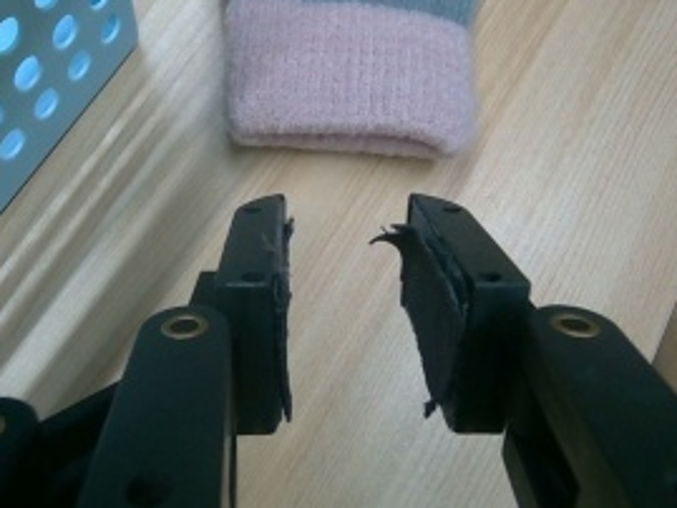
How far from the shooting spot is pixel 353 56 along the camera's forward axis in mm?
174

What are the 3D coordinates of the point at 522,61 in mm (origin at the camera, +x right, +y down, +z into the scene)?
(68, -72, 206)

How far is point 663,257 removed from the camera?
0.195 meters

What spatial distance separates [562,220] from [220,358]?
15.6 cm

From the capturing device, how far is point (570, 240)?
190 millimetres

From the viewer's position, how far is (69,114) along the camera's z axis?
16.2cm

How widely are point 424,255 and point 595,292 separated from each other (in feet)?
0.377

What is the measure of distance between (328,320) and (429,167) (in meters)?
0.064

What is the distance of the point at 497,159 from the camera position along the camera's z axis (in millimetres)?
194

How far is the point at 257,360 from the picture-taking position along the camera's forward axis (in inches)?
3.25

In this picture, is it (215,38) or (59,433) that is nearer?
(59,433)

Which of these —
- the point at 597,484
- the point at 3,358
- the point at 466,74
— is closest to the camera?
the point at 597,484

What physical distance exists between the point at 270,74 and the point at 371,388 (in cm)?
10.1

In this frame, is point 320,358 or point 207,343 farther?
point 320,358

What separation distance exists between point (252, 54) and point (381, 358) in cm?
10.2

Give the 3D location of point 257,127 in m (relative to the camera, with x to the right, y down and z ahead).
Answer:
(-0.024, -0.038, 0.164)

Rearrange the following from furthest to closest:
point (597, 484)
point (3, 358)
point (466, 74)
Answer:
point (466, 74) → point (3, 358) → point (597, 484)

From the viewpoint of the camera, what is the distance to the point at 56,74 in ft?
0.476

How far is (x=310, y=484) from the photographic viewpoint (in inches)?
6.12

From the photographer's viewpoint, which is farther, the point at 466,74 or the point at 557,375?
the point at 466,74

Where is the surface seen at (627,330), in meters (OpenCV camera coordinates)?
(0.095, 0.025, 0.185)

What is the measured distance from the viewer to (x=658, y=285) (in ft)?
0.629

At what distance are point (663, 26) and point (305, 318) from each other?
186 millimetres
